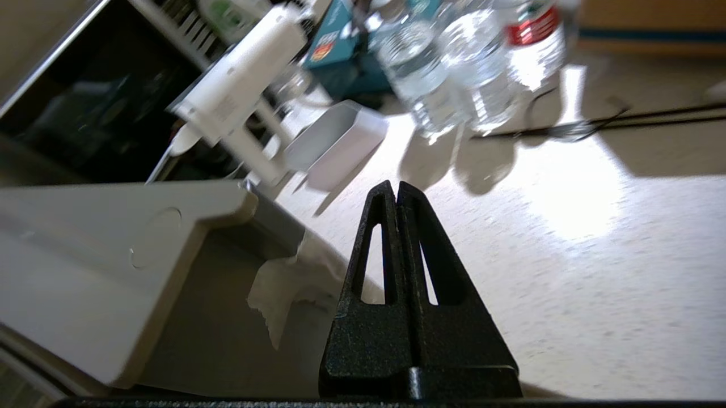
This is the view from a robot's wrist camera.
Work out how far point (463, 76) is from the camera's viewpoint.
About 46 cm.
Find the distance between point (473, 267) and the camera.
About 41 cm.
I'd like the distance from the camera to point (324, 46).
About 69 cm.
